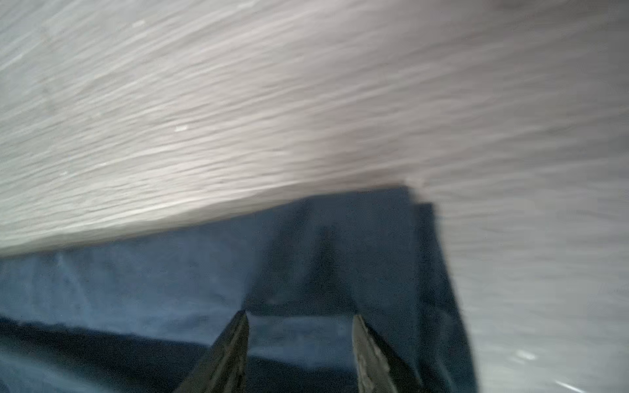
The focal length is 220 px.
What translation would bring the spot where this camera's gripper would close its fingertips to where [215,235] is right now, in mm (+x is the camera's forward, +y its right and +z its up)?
(14, -43, 33)

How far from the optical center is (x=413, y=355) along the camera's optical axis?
0.090 meters

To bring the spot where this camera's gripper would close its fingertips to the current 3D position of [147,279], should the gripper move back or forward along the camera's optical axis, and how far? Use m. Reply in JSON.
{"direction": "forward", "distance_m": 0.026}

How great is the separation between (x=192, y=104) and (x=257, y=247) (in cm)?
6.8

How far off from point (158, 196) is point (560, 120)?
163 mm

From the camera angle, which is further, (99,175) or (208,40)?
(99,175)

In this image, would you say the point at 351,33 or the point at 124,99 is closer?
the point at 351,33

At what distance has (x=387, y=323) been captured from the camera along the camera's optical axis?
9.1 cm

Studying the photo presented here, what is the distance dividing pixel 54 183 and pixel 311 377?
0.601 feet

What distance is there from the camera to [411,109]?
78mm

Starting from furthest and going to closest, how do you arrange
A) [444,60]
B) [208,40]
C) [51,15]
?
1. [51,15]
2. [208,40]
3. [444,60]

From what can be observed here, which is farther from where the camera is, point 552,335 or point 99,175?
point 99,175

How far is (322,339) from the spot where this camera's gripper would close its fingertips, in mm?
16

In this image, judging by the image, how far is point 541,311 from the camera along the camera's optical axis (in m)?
0.078

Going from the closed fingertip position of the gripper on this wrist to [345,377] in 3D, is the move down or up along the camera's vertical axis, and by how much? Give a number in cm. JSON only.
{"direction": "down", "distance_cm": 2.8}

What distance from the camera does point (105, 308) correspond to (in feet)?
0.423

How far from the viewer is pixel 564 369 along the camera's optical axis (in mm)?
80

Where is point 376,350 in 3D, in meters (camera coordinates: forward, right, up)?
(0.069, 0.023, -0.045)

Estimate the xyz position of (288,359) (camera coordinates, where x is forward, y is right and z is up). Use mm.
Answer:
(109, -8, -75)

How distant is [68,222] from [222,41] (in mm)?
143

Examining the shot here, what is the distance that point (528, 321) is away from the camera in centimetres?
8.0

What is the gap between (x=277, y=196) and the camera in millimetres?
98

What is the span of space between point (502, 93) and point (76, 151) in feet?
0.660

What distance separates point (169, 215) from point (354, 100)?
0.343ft

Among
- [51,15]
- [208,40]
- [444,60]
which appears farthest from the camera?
[51,15]

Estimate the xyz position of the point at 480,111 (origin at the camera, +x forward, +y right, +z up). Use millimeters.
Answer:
(73, 58, 26)

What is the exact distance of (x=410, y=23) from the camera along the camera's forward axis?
74 mm
